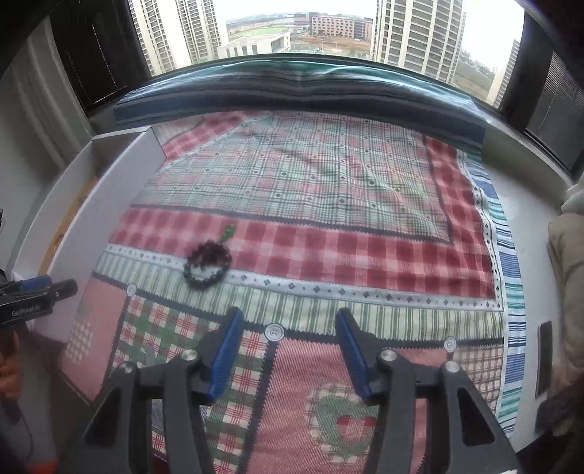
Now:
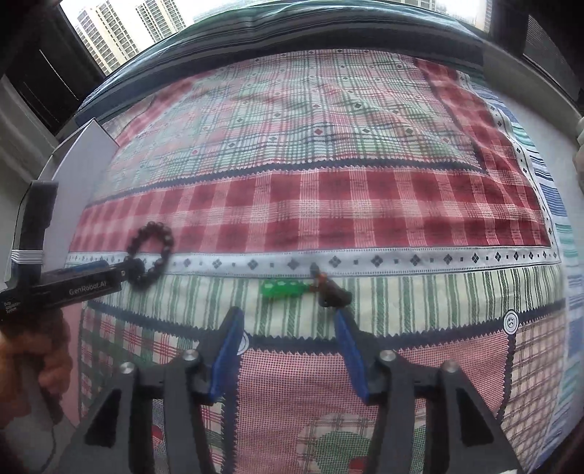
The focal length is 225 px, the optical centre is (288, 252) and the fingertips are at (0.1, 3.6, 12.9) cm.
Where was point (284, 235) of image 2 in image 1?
[313, 271]
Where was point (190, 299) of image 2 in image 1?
[245, 302]
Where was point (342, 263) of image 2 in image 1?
[346, 293]
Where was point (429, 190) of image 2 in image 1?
[406, 254]
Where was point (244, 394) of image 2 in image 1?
[277, 366]
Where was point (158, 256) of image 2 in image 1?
[219, 268]
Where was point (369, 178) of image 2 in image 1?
[369, 242]
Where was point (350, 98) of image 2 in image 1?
[367, 174]
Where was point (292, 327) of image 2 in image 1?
[312, 327]
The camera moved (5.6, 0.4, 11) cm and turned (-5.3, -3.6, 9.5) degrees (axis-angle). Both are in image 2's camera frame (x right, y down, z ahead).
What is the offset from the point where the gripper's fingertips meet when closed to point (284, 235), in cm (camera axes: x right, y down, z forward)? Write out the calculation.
Same point in image 1: (313, 271)
Lens distortion: small
Without the rotation = (313, 271) rotated by (5.3, 3.6, -9.5) degrees = (328, 245)
Parallax in x = 328 − 284 = 44 px
Pixels from centre = 328 − 288 = 40 px
Depth = (focal length × move right − pixels from centre × move ahead) ÷ parallax = (225 × 5.6 − 40 × 11) ÷ 44 = (1260 − 440) ÷ 44 = 820 ÷ 44 = 18.6 cm
Right of the camera = (x − centre x) × depth ÷ focal length = (284 − 288) × 18.6 ÷ 225 = -0.3 cm
Down from the camera = (y − centre y) × depth ÷ focal length = (235 − 252) × 18.6 ÷ 225 = -1.4 cm
Offset = (right, down, depth) − fingertips = (-0.3, -1.4, 18.6) − (0.1, 3.6, 12.9) = (-0.4, -5.0, 5.7) cm
Would the fingertips close on that exact spot? no
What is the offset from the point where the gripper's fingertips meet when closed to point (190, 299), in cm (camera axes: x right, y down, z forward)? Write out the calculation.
Same point in image 1: (245, 302)
Lens distortion: too large to triangulate
Depth ≈ 17.9 cm
Right of the camera ≈ -8.4 cm
Down from the camera ≈ 4.1 cm
Offset = (right, down, depth) − fingertips = (-8.4, 4.1, 17.9) − (0.1, 3.6, 12.9) = (-8.5, 0.5, 5.0) cm
Would the fingertips close on that exact spot? no
